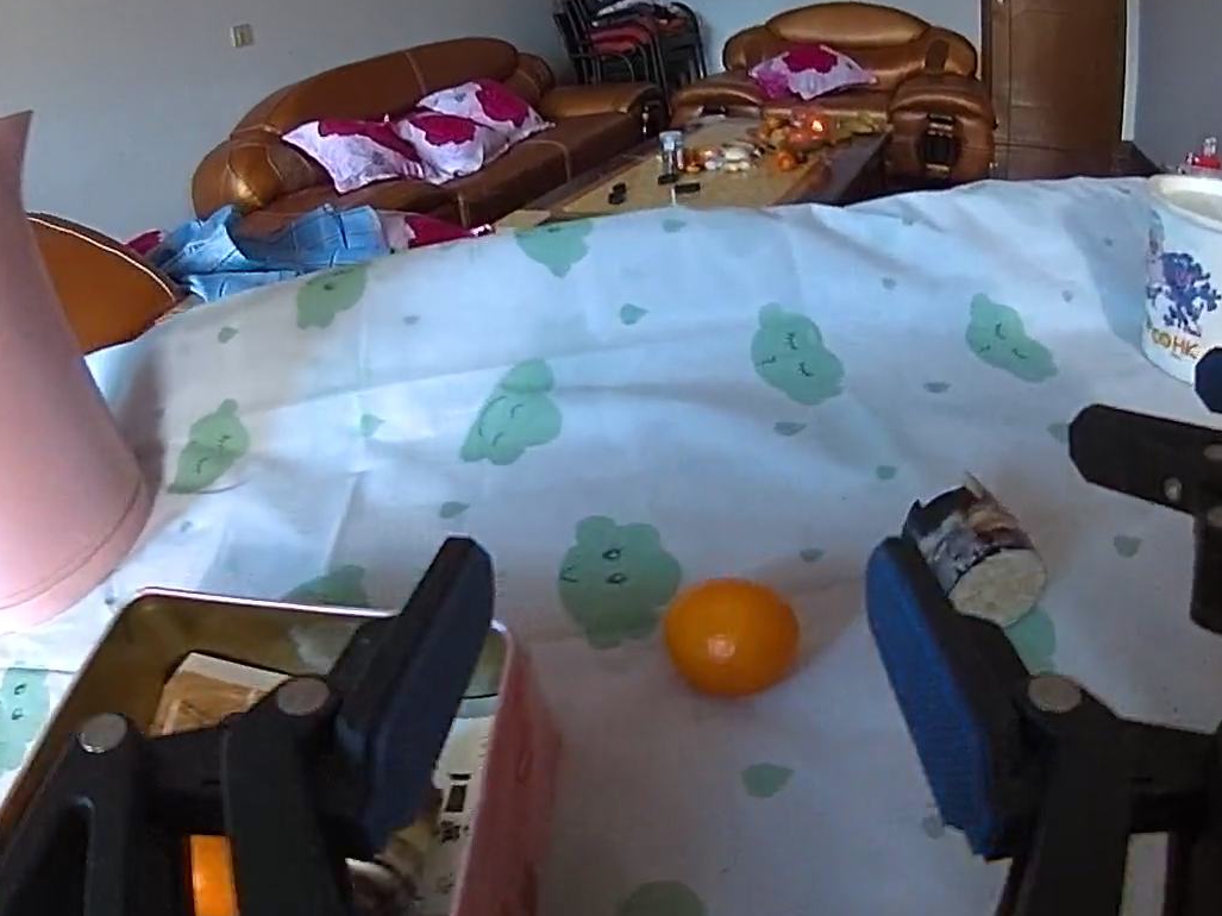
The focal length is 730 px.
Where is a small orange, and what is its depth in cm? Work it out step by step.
Location: (731, 635)
Endpoints: (664, 647), (800, 628)
Size in pixels = √((800 − 664)² + (647 − 628)²) = 137 px
Real size ≈ 4.0 cm
Distance = focal length × real size ÷ size in pixels = 730 × 4.0 ÷ 137 = 21.3 cm
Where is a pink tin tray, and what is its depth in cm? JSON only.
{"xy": [508, 838], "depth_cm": 13.8}
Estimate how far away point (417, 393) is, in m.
0.353
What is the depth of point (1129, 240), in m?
0.399
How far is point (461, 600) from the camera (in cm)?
10.0
